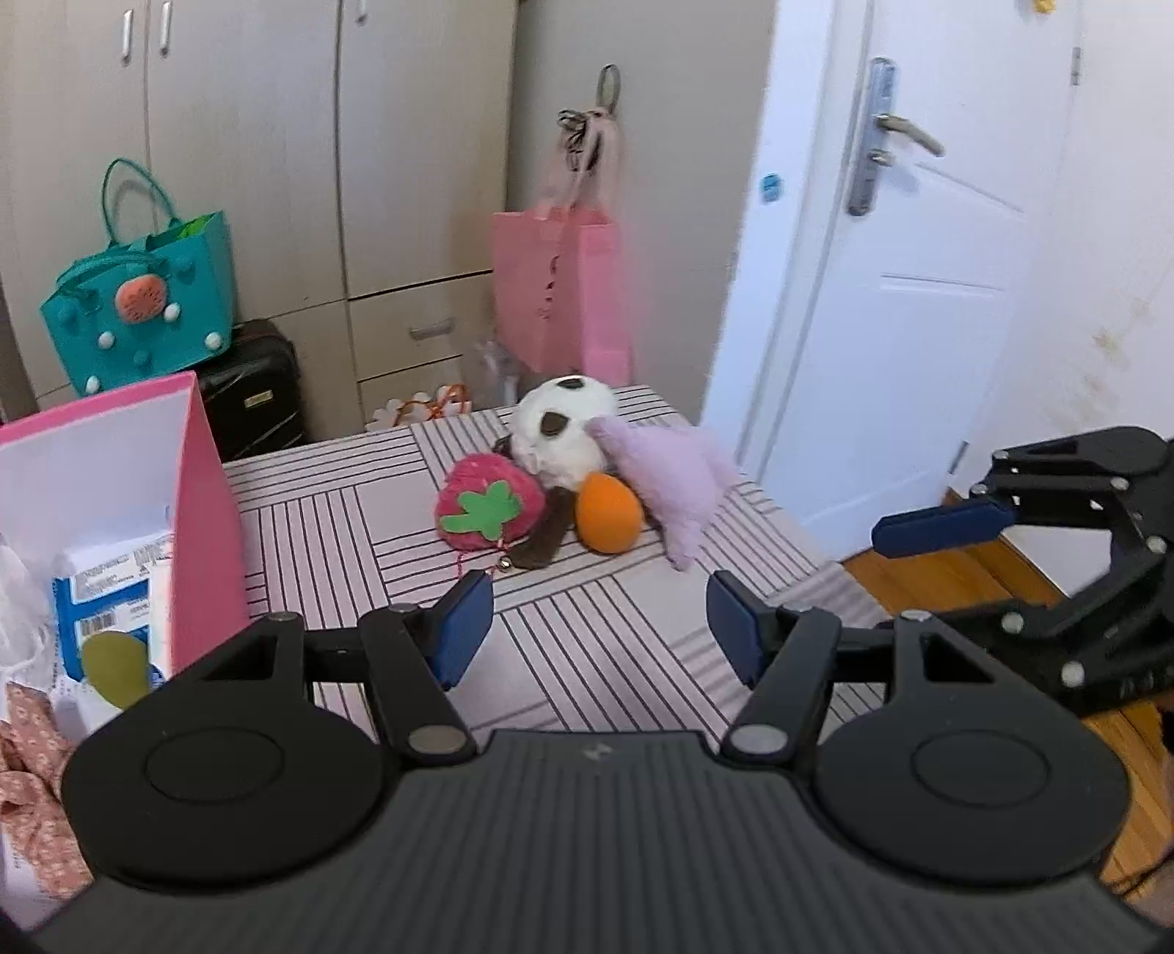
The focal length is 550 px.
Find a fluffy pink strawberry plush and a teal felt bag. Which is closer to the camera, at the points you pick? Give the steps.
Fluffy pink strawberry plush: pixel (491, 501), depth ≈ 30.9 cm
Teal felt bag: pixel (148, 306), depth ≈ 55.5 cm
Depths: 30.9 < 55.5
Closer: fluffy pink strawberry plush
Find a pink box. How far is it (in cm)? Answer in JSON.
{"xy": [128, 461], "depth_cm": 24.2}
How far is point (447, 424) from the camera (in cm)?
42.0
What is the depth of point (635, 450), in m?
0.339
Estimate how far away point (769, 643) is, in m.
0.103
